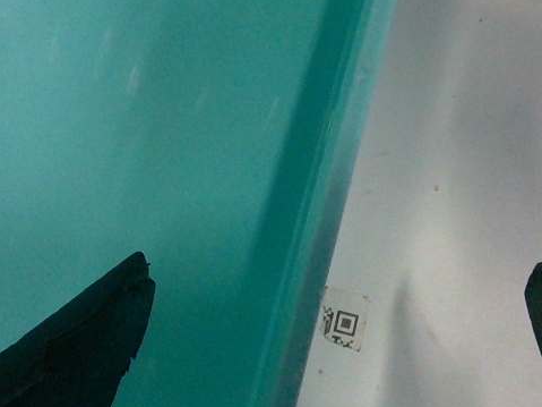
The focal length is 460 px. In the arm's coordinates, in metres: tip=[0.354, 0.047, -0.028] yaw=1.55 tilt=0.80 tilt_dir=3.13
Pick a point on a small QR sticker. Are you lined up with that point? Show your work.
Small QR sticker: pixel (343, 320)
Going straight down, the gripper lands at: (324, 279)
Gap right in the image ≈ 0.007 m
Gap up in the image ≈ -0.014 m
Image right, in the arm's axes = (cos(yaw), sin(yaw)) = (cos(1.55), sin(1.55)) = (0.021, 1.000)
Image up, in the arm's axes = (-sin(yaw), cos(yaw)) = (-1.000, 0.021)
Move = gap right × image right + gap up × image up = 0.007 × (0.021, 1.000) + (-0.014) × (-1.000, 0.021) = (0.014, 0.007) m
Goal = tip + move = (0.354, 0.047) + (0.014, 0.007) = (0.368, 0.054) m
Length of the move = √(0.014² + 0.007²) = 0.016 m
Lined up (within 0.02 m)? 0.016 < 0.02, so yes
